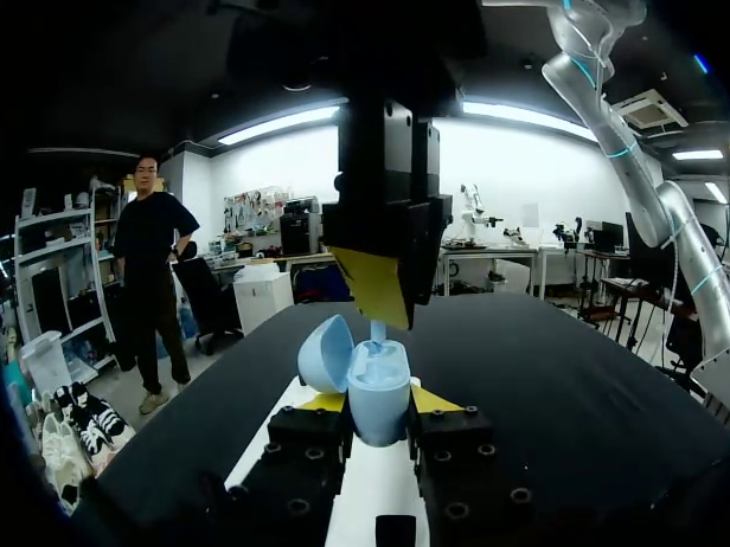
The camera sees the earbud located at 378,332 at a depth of 11 cm.
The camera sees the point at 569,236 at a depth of 217 cm.
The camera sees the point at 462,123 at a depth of 263 cm.
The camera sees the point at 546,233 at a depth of 255 cm.
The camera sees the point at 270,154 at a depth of 309 cm.
